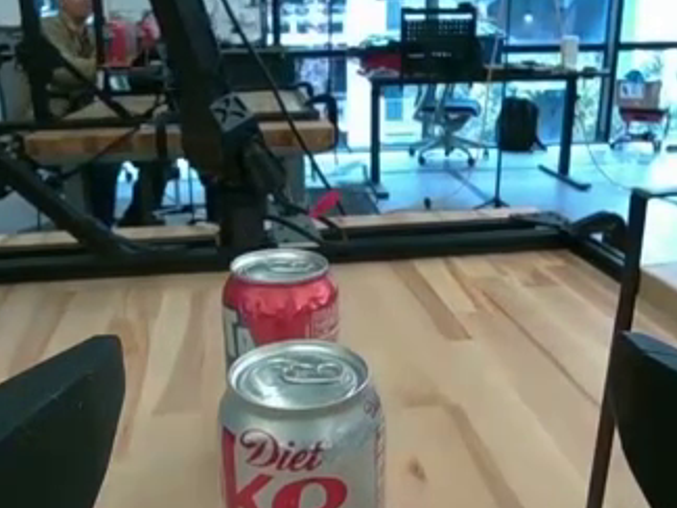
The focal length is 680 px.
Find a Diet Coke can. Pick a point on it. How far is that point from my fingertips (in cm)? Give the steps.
Where the fingertips would meet: at (384, 374), depth ≈ 10.9 cm
Diet Coke can: at (301, 408), depth ≈ 23.4 cm
Forward = object depth - fingertip depth = 23.4 - 10.9 = 12.5 cm
Right of the fingertips ≈ -1.6 cm
Down from the fingertips ≈ 3.3 cm
Straight-line distance = √(forward² + right² + down²) = √(12.5² + (-1.6)² + 3.3²) = 13.0 cm
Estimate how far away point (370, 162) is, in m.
3.623
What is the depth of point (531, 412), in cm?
45.7
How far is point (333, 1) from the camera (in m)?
3.598
